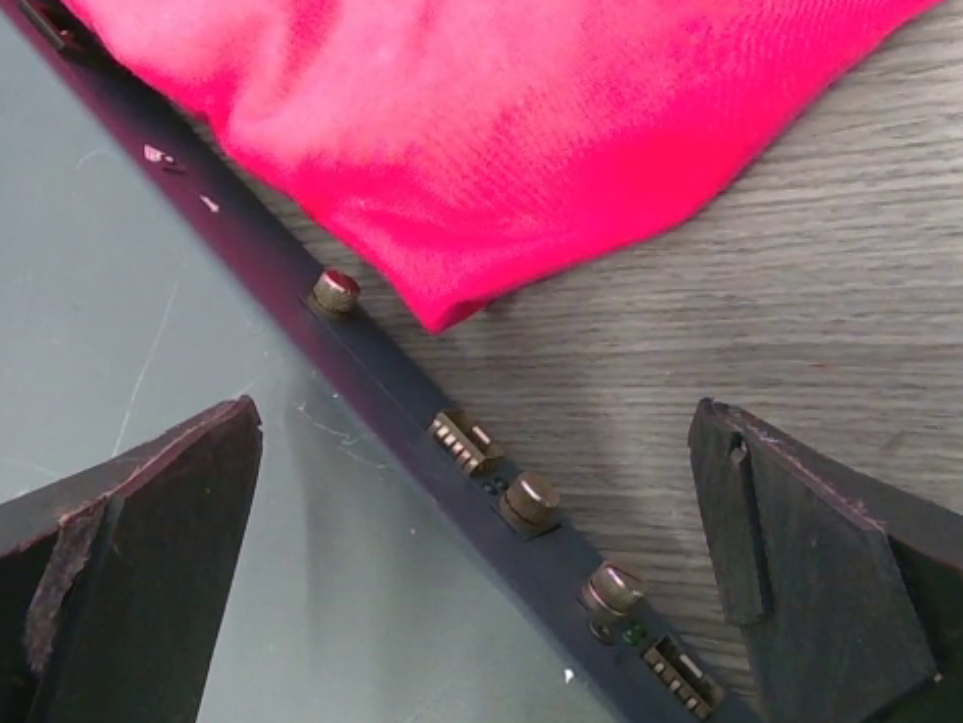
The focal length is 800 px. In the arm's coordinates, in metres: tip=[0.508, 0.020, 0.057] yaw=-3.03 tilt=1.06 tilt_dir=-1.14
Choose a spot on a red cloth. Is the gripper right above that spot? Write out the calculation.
Red cloth: pixel (501, 53)
Where the gripper would land: (557, 421)
Offset right in the picture ≈ -0.003 m
Offset up in the picture ≈ 0.079 m
Picture right, in the arm's axes = (cos(yaw), sin(yaw)) = (cos(-3.03), sin(-3.03)) = (-0.994, -0.111)
Picture up, in the arm's axes = (-sin(yaw), cos(yaw)) = (0.111, -0.994)
Move = offset right · picture right + offset up · picture up = -0.003 · (-0.994, -0.111) + 0.079 · (0.111, -0.994) = (0.012, -0.078) m
Target = tip + move = (0.508, 0.020) + (0.012, -0.078) = (0.520, -0.058) m
Length of the move = √(0.012² + (-0.078)²) = 0.079 m
Lined up (within 0.02 m)? 0.079 ≥ 0.02, so no
